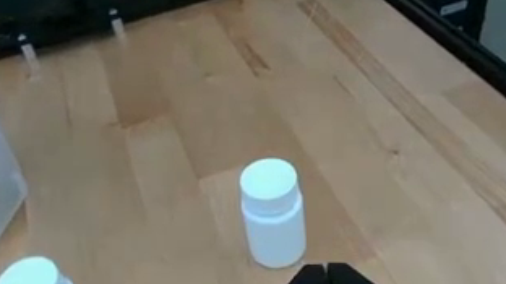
Question: Tell me if the round white cap seen at (271, 192) is wider than 10 mm.
Answer: yes

Question: How far does the camera sit from the round white cap seen at (271, 192)? Roughly is fine. Reply in plain English.
Answer: That's 320 mm.

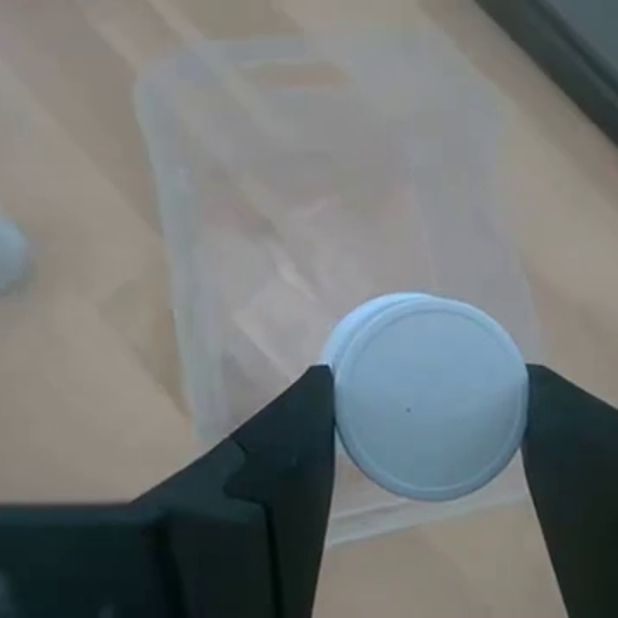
Question: Tell me if the white bottle cap seen at (421, 357) is wider than 57 mm.
Answer: no

Question: How far does the camera sit from the white bottle cap seen at (421, 357)? Roughly is fine. Reply in plain English.
Answer: That's 96 mm.

